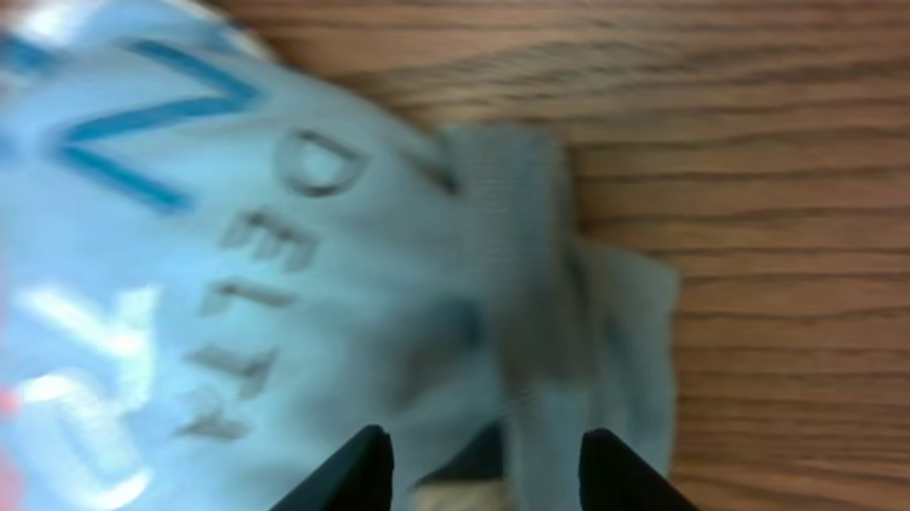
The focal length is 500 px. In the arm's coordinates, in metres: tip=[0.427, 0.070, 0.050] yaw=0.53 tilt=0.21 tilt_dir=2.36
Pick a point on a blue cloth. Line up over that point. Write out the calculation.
Blue cloth: pixel (303, 272)
Going straight down, the gripper lands at: (487, 413)
Gap right in the picture ≈ -0.036 m
Gap up in the picture ≈ 0.033 m
Picture right, in the arm's axes = (cos(yaw), sin(yaw)) = (cos(0.53), sin(0.53)) = (0.863, 0.506)
Picture up, in the arm's axes = (-sin(yaw), cos(yaw)) = (-0.506, 0.863)
Move = gap right × picture right + gap up × picture up = -0.036 × (0.863, 0.506) + 0.033 × (-0.506, 0.863) = (-0.048, 0.010) m
New position = tip + move = (0.427, 0.070) + (-0.048, 0.010) = (0.379, 0.080) m
Distance to move = √((-0.048)² + 0.010²) = 0.049 m
Already lined up (within 0.02 m)? 0.049 ≥ 0.02, so no
